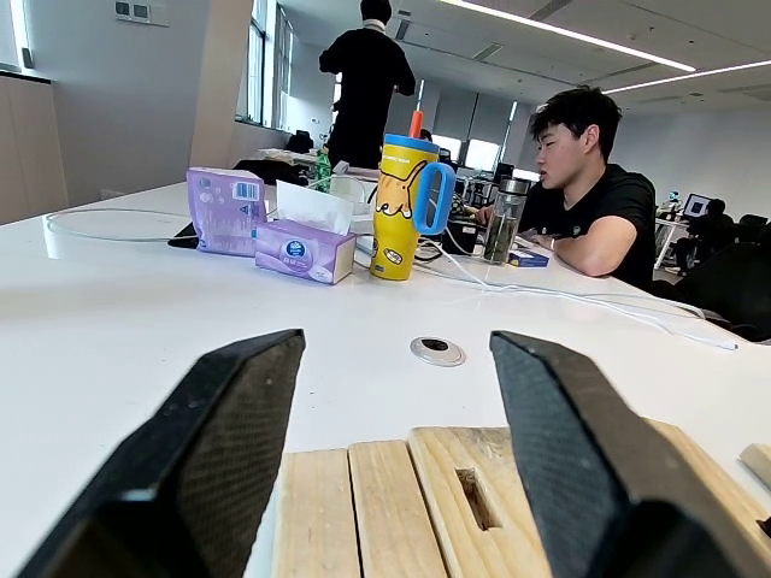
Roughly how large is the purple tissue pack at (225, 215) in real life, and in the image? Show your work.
Real size ≈ 11.6 cm
Endpoints: (223, 253), (228, 170)
Apparent size = √((228 - 223)² + (253 - 170)²) = 83 px
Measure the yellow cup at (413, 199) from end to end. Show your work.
Real size ≈ 20.1 cm
Endpoints: (403, 279), (422, 141)
Apparent size = √((422 - 403)² + (279 - 141)²) = 139 px
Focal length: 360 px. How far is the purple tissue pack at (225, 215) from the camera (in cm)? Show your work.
Distance from the camera = focal length × real size / apparent size = 360 × 11.6 / 83 = 50.3 cm
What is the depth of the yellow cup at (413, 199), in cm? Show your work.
Distance from the camera = focal length × real size / apparent size = 360 × 20.1 / 139 = 52.1 cm
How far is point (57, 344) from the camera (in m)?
0.27
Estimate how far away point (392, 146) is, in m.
0.51
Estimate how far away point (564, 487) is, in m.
0.06
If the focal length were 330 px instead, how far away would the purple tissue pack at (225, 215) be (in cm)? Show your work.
Distance from the camera = focal length × real size / apparent size = 330 × 11.6 / 83 = 46.1 cm
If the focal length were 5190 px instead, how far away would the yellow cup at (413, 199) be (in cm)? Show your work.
Distance from the camera = focal length × real size / apparent size = 5190 × 20.1 / 139 = 750.5 cm
